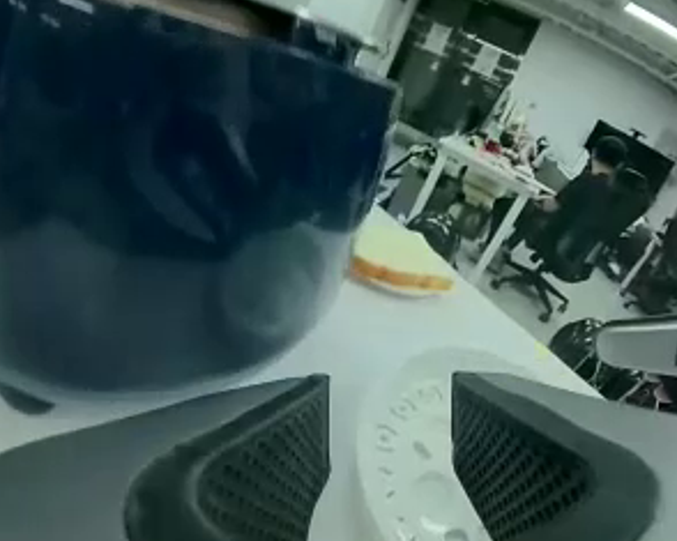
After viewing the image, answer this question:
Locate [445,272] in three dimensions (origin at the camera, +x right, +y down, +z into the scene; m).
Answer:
(0.129, 0.005, 0.410)

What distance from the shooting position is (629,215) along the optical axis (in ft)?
5.321

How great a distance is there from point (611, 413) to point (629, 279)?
4329mm

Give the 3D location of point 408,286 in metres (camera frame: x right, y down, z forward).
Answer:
(0.078, 0.019, 0.385)

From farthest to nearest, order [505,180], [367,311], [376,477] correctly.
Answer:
[505,180] > [367,311] > [376,477]

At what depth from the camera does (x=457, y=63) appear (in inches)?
156.01

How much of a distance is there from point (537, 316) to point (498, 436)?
2.509m

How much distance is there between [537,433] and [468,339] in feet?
1.037

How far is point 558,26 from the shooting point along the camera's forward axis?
3253mm

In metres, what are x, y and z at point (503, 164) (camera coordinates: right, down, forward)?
(0.966, -0.608, 1.826)

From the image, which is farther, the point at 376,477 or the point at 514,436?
the point at 376,477

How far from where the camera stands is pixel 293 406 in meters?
0.105

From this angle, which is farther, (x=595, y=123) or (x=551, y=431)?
(x=595, y=123)

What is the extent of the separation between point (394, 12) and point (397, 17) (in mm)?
103

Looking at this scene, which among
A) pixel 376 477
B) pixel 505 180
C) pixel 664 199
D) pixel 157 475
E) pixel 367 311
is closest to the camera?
pixel 157 475

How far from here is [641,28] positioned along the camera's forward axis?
2361 mm

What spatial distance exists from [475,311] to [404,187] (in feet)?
5.425

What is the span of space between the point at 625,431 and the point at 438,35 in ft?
16.955

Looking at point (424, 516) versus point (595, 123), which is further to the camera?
point (595, 123)

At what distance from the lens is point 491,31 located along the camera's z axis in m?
3.604

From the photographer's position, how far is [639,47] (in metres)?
2.754

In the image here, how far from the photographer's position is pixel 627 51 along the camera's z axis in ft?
9.344

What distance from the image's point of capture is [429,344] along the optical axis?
34.5 centimetres
